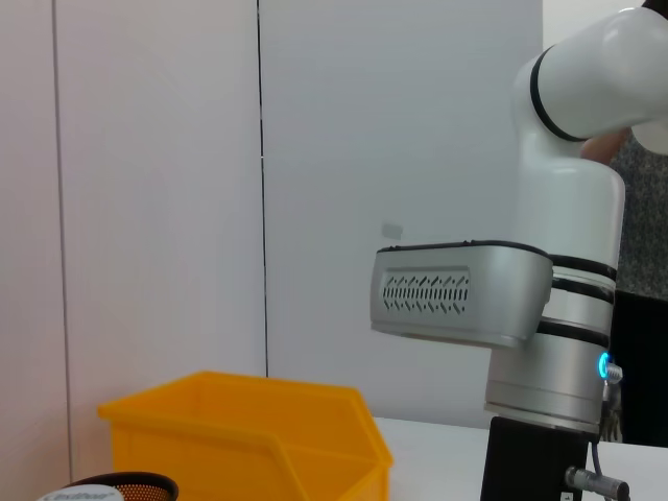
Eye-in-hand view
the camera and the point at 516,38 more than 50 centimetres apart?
yes
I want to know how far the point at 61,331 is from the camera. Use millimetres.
around 592 millimetres
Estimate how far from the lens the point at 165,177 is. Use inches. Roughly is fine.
around 29 inches
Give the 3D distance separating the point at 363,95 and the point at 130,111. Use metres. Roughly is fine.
around 0.36 metres
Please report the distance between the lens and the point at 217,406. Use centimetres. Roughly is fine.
around 64 centimetres
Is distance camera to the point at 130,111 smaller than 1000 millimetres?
yes
